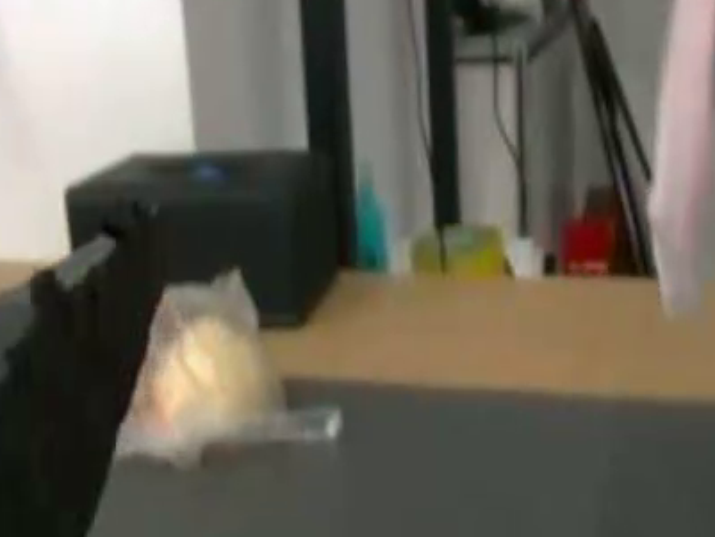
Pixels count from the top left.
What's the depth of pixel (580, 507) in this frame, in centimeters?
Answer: 47.1 centimeters or so.
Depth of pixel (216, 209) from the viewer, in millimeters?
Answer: The camera is 729 millimeters from pixel (216, 209).
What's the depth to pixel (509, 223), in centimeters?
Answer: I'd say 196.3 centimeters.
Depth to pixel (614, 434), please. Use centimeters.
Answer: Estimated at 53.2 centimeters.
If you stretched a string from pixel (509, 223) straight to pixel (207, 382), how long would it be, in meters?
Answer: Around 1.480 meters, point to point.
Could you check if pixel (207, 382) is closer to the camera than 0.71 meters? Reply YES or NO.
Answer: YES
